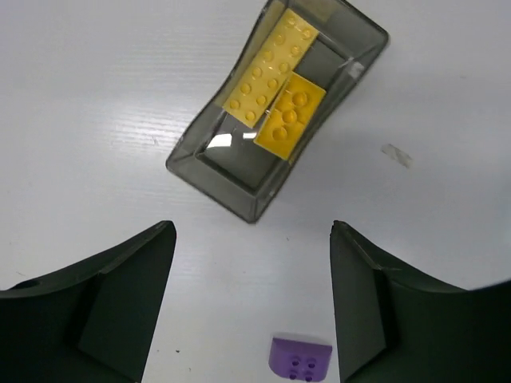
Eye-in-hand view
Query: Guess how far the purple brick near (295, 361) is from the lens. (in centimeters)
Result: 31.0 cm
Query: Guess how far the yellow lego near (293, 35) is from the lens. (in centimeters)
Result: 25.1 cm
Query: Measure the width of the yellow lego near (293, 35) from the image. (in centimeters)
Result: 3.0 cm
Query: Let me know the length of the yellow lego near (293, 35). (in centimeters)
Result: 9.4 cm
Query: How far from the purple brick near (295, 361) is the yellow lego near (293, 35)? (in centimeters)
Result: 30.0 cm
